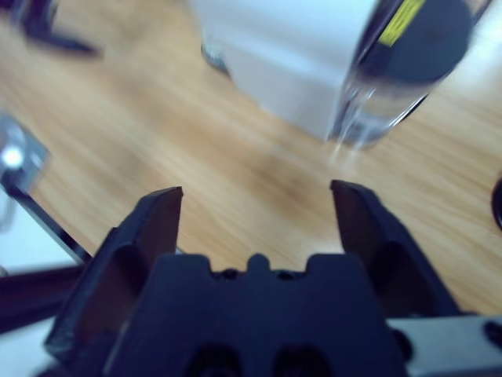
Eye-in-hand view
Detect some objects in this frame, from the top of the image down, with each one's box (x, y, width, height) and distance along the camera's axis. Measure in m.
- black round object: [359, 0, 115, 84]; 0.182 m
- silver metal part: [0, 113, 49, 80]; 0.458 m

